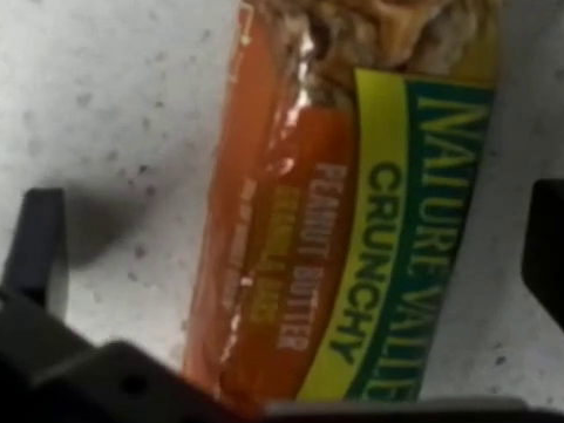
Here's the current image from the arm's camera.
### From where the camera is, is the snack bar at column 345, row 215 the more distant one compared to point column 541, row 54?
No.

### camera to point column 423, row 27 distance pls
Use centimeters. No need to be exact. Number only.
14

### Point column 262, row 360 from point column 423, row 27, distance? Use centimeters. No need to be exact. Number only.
6

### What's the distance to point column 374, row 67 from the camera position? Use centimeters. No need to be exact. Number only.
14

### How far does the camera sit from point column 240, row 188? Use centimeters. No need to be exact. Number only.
15

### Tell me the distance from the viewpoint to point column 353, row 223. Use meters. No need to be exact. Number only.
0.15

